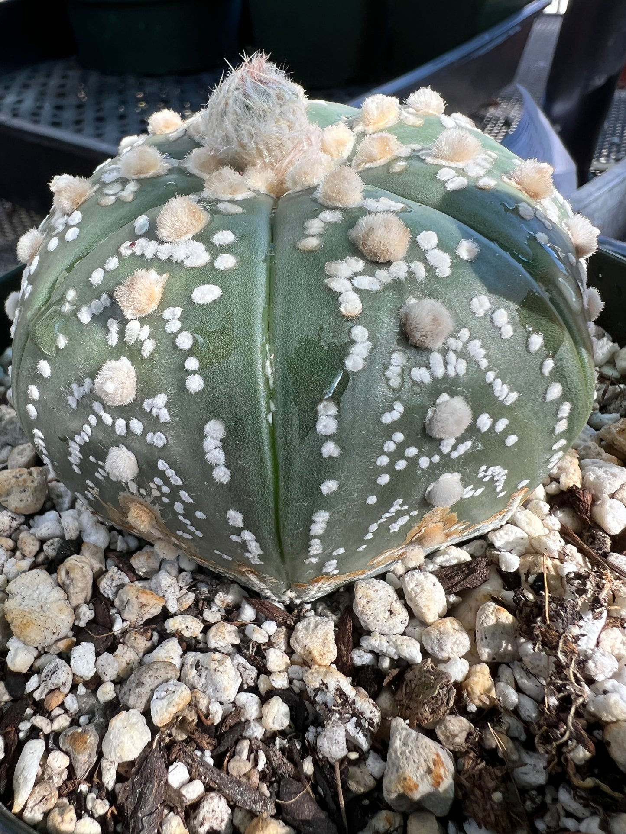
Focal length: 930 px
Is the astrophytum cactus @ x=305, y=331's width under 0.028 meters? True or false?
=> False.
How wide should I open the fingers to get around the perlite pebble @ x=417, y=772? Roughly is fine. Tell me briefly.
=> Around 0.01 meters across.
Would the fuzzy white tuft @ x=257, y=117 go between two walls 0.03 meters apart? True or false?
=> True.
